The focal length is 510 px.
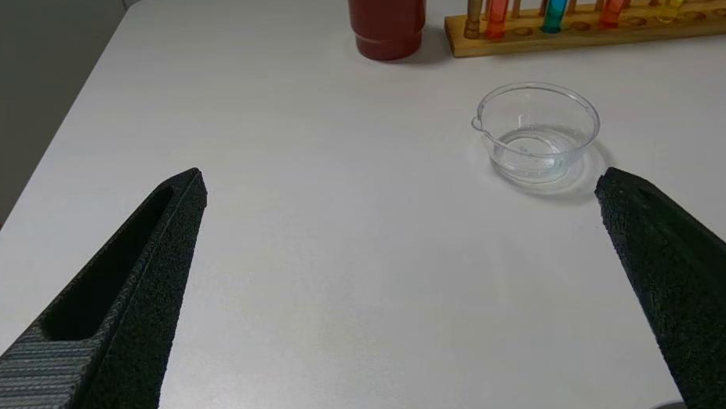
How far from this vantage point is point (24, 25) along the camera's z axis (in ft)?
2.311

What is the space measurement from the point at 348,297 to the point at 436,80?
0.248 m

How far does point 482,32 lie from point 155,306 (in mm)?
489

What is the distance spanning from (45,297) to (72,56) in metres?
0.537

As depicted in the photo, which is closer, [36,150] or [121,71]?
[121,71]

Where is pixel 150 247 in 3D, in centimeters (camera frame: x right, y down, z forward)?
(-3.9, 0.8, 9.2)

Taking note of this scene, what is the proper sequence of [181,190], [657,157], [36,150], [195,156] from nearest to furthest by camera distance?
1. [181,190]
2. [657,157]
3. [195,156]
4. [36,150]

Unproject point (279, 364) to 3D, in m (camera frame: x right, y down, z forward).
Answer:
(-0.048, 0.093, 0.294)

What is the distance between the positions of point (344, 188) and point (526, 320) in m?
0.164

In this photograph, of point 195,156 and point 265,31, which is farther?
point 265,31

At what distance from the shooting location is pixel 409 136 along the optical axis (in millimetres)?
427

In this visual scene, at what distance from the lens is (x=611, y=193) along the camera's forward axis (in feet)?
0.383

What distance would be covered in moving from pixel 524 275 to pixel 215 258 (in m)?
0.208

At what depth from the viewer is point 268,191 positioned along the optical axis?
15.54 inches

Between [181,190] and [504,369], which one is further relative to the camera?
[504,369]

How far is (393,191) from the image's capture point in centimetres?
38.4

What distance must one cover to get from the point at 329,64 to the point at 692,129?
329 mm

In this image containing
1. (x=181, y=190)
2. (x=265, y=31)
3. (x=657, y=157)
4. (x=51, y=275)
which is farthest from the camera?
(x=265, y=31)

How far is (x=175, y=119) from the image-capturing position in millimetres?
470

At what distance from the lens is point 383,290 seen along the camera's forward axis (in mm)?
324

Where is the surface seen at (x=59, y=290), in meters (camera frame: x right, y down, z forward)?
(-0.208, 0.059, 0.344)

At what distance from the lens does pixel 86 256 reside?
363mm

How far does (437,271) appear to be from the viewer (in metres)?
0.331
